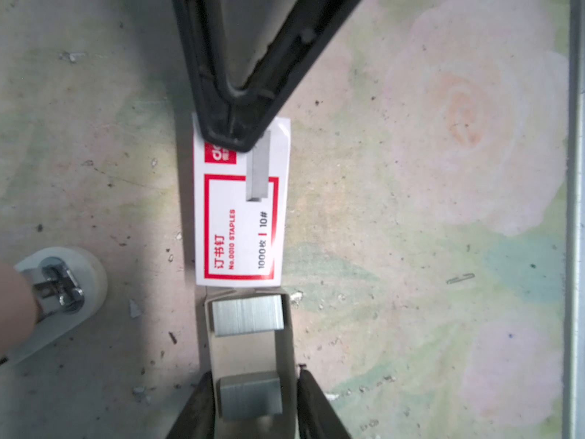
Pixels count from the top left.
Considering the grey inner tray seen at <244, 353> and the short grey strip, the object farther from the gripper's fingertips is the short grey strip.
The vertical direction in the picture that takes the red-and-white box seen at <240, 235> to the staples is down.
